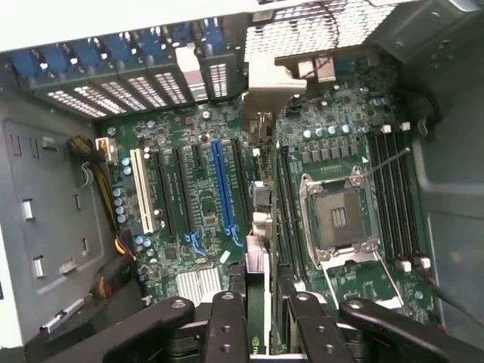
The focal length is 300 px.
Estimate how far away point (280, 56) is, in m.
0.276
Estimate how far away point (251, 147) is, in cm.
31.7
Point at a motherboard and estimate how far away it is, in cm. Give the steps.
Position in the image: (197, 188)
Edge pixels: (132, 236), (415, 184)
Apparent size = sqrt((415 - 132)**2 + (236 - 184)**2) = 288 px
Physical size ~ 30.9 cm
Distance = focal length * physical size / apparent size = 300 * 30.9 / 288 = 32.2 cm
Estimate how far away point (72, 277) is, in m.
0.230
